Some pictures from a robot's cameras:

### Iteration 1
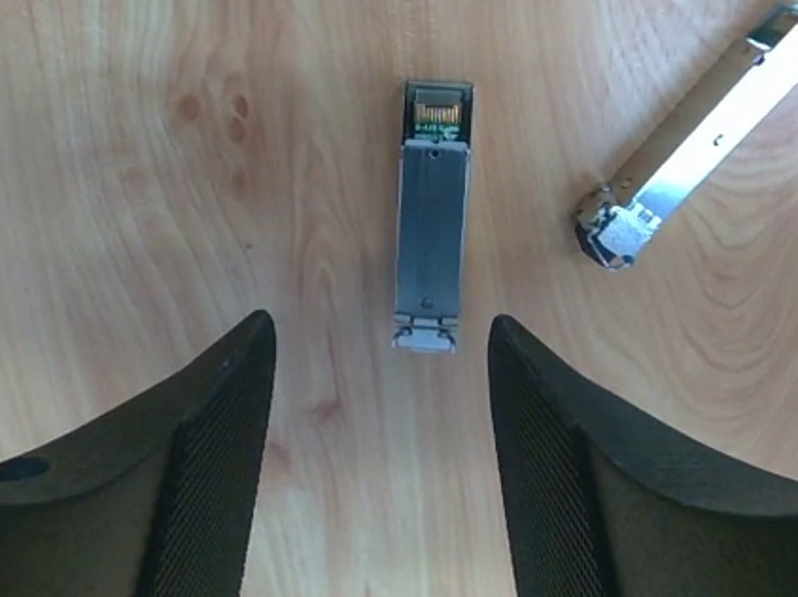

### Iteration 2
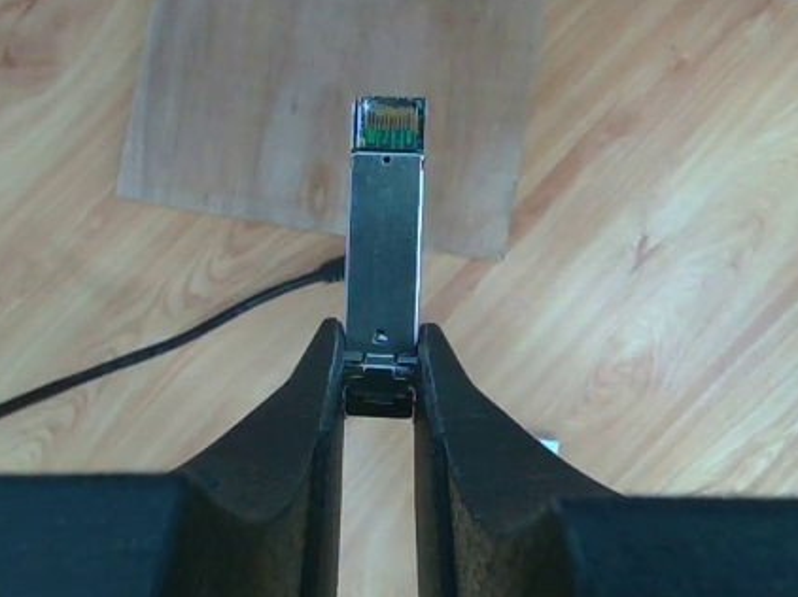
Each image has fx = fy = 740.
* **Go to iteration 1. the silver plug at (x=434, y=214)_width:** 1.3 cm.
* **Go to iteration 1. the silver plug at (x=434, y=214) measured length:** 5.6 cm.
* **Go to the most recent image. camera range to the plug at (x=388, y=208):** 13.2 cm.
